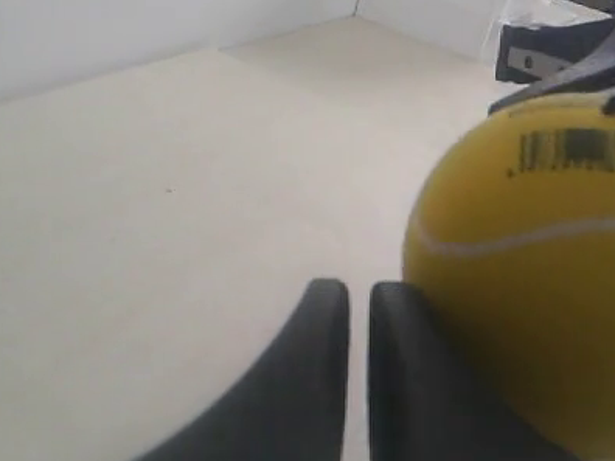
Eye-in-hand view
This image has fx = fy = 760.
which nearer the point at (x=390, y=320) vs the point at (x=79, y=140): the point at (x=390, y=320)
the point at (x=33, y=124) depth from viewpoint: 64.3 centimetres
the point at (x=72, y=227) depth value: 53.2 centimetres
